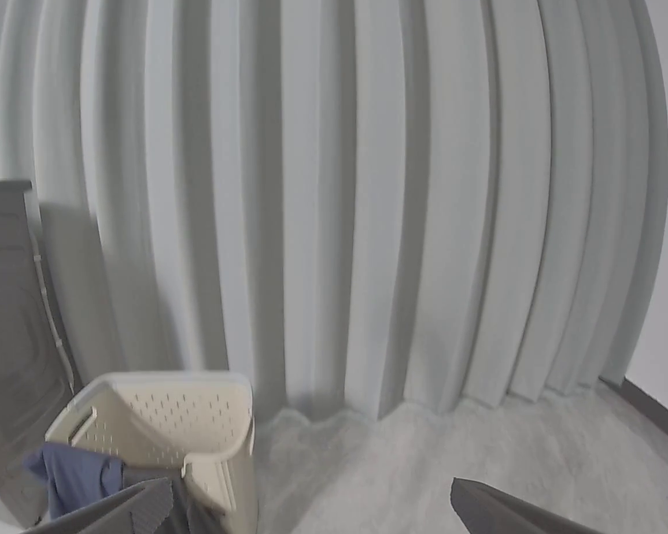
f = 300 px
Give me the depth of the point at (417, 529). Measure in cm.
52.7
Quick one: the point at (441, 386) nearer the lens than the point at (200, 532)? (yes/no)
no
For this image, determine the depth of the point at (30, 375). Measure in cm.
49.8
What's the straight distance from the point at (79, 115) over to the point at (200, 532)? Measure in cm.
113.3
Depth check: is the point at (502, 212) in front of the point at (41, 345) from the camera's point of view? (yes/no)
no
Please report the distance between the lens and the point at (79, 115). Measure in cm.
70.2
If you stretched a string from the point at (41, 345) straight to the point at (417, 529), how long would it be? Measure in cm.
108.2
